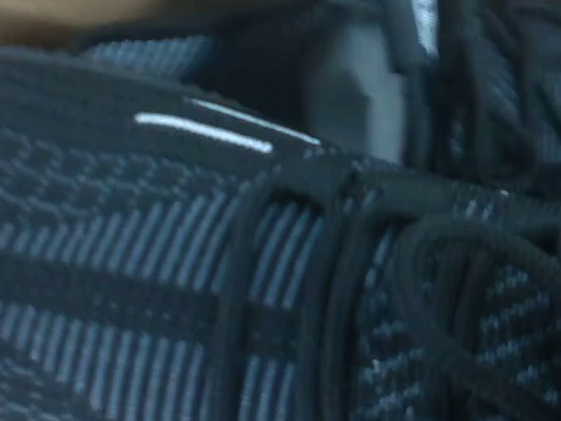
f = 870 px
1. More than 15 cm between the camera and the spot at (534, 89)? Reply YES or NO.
YES
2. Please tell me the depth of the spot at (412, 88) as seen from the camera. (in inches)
8.3 in
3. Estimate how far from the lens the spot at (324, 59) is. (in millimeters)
255 mm
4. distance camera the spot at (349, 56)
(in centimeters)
24.6 cm
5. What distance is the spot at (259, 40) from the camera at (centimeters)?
26.3 cm
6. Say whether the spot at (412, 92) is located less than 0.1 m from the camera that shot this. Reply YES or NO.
NO
